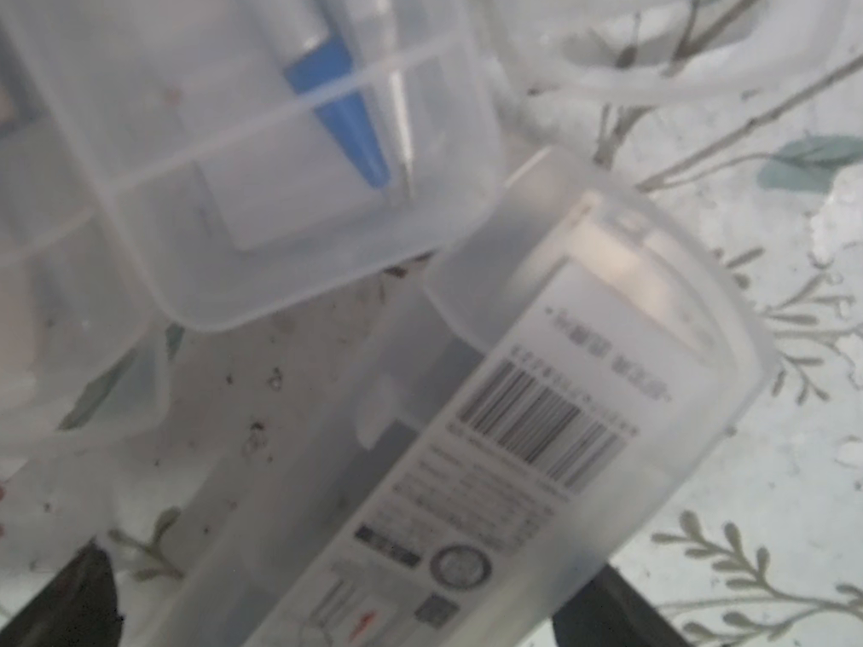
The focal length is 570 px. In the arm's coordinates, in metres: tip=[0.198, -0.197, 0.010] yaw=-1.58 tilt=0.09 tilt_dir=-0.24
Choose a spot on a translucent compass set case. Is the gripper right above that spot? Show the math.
Translucent compass set case: pixel (477, 458)
Spot straight below the gripper: (352, 577)
Offset right in the picture: about 0.017 m
Offset up in the picture: about 0.032 m
Picture right, in the arm's axes = (cos(yaw), sin(yaw)) = (cos(-1.58), sin(-1.58)) = (-0.009, -1.000)
Picture up, in the arm's axes = (-sin(yaw), cos(yaw)) = (1.000, -0.009)
Move = offset right * picture right + offset up * picture up = 0.017 * (-0.009, -1.000) + 0.032 * (1.000, -0.009) = (0.032, -0.017) m
Goal = tip + move = (0.198, -0.197) + (0.032, -0.017) = (0.230, -0.214) m
Distance to move = sqrt(0.032^2 + (-0.017)^2) = 0.036 m
Lined up (within 0.02 m)? 0.036 >= 0.02, so no
